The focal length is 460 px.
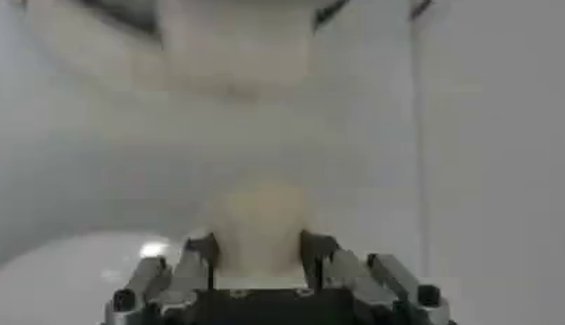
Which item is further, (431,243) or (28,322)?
(431,243)

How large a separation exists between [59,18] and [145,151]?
136 mm

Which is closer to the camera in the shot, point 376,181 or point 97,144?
point 97,144

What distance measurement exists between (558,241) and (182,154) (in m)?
0.317

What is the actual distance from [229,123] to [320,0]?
0.214 metres

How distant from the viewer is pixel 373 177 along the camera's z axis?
0.488 meters

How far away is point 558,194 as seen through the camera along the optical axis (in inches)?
15.36

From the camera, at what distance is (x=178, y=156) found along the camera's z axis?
40.1 cm

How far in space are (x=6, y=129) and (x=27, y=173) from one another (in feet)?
0.127

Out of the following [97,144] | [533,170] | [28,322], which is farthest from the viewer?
[533,170]

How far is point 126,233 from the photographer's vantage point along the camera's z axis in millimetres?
354

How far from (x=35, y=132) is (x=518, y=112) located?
1.367 ft

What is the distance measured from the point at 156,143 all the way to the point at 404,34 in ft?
1.039

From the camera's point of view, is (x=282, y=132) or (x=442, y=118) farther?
(x=442, y=118)

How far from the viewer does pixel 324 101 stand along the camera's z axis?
0.476 metres

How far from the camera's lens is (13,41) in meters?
0.352

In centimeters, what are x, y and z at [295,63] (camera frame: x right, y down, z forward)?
(0.6, -5.2, 24.0)

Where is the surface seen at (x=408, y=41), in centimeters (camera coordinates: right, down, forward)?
(14.4, -14.0, 53.7)

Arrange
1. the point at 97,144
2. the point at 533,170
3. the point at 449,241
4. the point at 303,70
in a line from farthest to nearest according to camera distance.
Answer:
the point at 449,241 > the point at 533,170 > the point at 97,144 > the point at 303,70

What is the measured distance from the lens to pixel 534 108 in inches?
16.21

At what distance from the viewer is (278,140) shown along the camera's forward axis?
0.447 metres

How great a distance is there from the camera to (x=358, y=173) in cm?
48.1

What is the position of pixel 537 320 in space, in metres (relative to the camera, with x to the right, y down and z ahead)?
(0.208, 0.129, 0.401)
